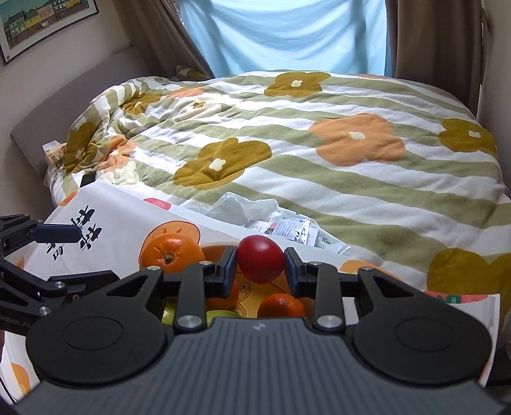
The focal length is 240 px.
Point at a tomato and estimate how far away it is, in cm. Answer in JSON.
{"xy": [259, 257], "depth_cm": 13.3}
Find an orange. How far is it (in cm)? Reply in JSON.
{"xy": [277, 304], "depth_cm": 15.9}
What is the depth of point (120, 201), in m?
0.37
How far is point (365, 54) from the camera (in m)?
1.07
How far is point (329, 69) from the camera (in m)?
1.23
